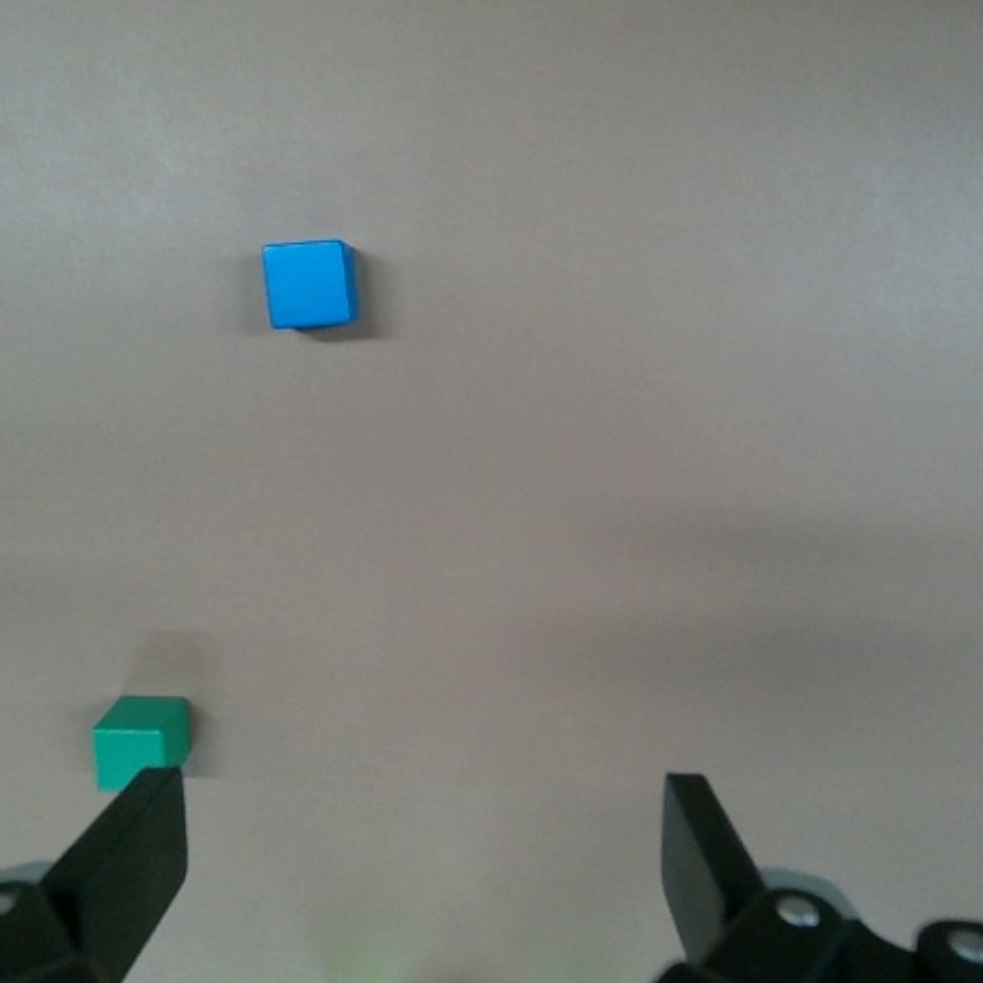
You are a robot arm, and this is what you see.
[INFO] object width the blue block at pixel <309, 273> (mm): 54
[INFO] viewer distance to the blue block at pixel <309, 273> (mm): 486
